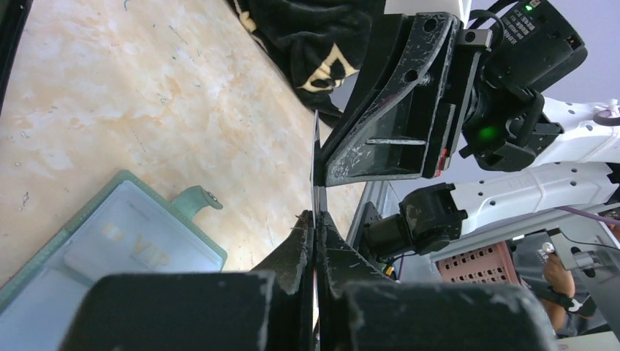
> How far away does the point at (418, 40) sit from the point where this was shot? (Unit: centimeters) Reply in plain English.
Seen from the camera, the point at (418, 40) lies at a depth of 18.6 cm.
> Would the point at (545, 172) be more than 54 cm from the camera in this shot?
nope
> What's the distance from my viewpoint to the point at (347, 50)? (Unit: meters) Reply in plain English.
In camera coordinates, the point at (347, 50) has a depth of 0.514 m.
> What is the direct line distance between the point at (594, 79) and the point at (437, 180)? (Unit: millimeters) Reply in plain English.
Measured in 3D, the distance from the point at (594, 79) to the point at (437, 180) is 359 mm.
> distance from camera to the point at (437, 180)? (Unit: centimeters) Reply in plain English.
The estimated depth of the point at (437, 180) from the camera is 79.3 cm.
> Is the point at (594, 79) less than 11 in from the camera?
nope
